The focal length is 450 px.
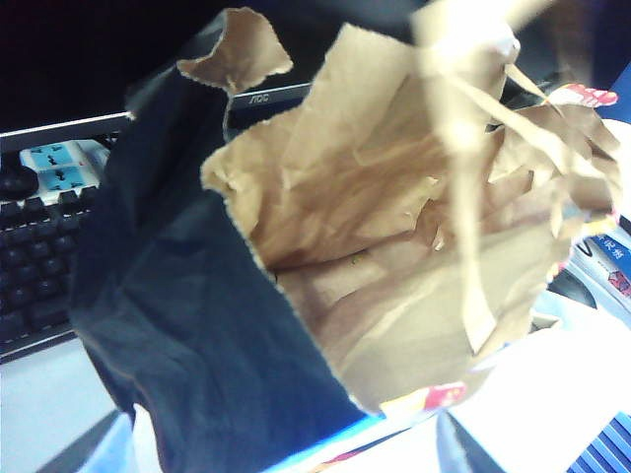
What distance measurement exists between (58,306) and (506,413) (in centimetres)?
42.1

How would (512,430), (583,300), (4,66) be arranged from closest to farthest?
(4,66) < (512,430) < (583,300)

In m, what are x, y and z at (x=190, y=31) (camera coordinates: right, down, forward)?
(-0.110, -0.172, 0.373)

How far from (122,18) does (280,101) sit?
199 millimetres

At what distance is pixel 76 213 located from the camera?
424 millimetres

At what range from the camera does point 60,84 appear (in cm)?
32.9

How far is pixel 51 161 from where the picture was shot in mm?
476

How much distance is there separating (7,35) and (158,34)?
105 mm

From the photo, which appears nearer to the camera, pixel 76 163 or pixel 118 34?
pixel 118 34

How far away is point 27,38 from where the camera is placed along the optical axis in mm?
294

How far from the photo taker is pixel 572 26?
0.637m

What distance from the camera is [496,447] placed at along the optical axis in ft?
1.374

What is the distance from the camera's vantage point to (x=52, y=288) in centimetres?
36.9

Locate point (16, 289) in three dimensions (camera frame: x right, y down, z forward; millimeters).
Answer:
(-246, 41, 360)

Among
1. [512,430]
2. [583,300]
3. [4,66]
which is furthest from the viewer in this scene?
[583,300]

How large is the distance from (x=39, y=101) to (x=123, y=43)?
0.074 meters

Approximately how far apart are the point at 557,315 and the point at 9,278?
0.571 meters

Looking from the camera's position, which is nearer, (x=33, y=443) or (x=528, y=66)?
(x=33, y=443)

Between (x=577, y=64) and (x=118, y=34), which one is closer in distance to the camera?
(x=118, y=34)

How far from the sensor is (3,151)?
1.078 ft

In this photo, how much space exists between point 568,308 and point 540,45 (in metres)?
0.373

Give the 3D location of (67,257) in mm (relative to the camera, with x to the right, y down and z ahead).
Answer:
(-222, 17, 391)

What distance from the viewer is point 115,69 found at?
35.0 cm
